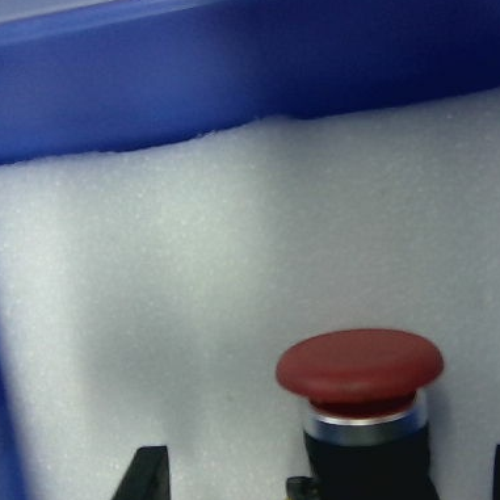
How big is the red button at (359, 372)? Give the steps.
Actual size: about 3.6 cm
Edge pixels: (277, 372), (440, 372)
Size in pixels = 440 - 277 = 163 px
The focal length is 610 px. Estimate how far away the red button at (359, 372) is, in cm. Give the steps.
Distance from the camera = focal length * actual size / size in pixels = 610 * 3.6 / 163 = 13.5 cm
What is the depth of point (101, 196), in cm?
16.1
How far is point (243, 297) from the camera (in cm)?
16.2
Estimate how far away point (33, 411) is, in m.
0.17
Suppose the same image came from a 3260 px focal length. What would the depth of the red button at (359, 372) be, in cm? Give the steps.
Distance from the camera = focal length * actual size / size in pixels = 3260 * 3.6 / 163 = 72.0 cm
